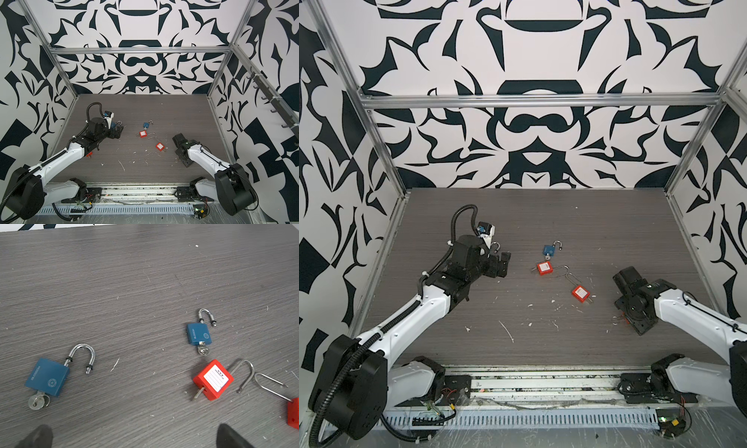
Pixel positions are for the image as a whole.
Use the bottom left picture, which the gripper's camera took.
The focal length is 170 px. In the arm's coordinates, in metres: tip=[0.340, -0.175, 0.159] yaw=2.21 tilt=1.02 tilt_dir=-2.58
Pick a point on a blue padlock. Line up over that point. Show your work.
Blue padlock: at (48, 380)
Going straight down, the gripper lands at: (116, 444)
Offset right in the picture ≈ -0.093 m
Offset up in the picture ≈ 0.069 m
Picture right, in the arm's axes = (cos(yaw), sin(yaw)) = (cos(2.21), sin(2.21)) = (-0.597, 0.803)
Picture up, in the arm's axes = (-sin(yaw), cos(yaw)) = (-0.803, -0.597)
Move = offset right × picture right + offset up × picture up = -0.093 × (-0.597, 0.803) + 0.069 × (-0.803, -0.597) = (0.000, -0.116) m
New position = tip + move = (0.340, -0.175) + (0.000, -0.116) = (0.340, -0.291) m
Length of the move = √(0.000² + (-0.116)²) = 0.116 m
Already lined up (within 0.02 m)? 0.116 ≥ 0.02, so no
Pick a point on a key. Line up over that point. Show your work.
Key: at (38, 402)
Going straight down, the gripper lands at: (116, 444)
Offset right in the picture ≈ -0.103 m
Offset up in the picture ≈ 0.044 m
Picture right, in the arm's axes = (cos(yaw), sin(yaw)) = (cos(2.21), sin(2.21)) = (-0.597, 0.803)
Picture up, in the arm's axes = (-sin(yaw), cos(yaw)) = (-0.803, -0.597)
Move = offset right × picture right + offset up × picture up = -0.103 × (-0.597, 0.803) + 0.044 × (-0.803, -0.597) = (0.026, -0.109) m
New position = tip + move = (0.340, -0.175) + (0.026, -0.109) = (0.366, -0.284) m
Length of the move = √(0.026² + (-0.109)²) = 0.112 m
Already lined up (within 0.02 m)? 0.112 ≥ 0.02, so no
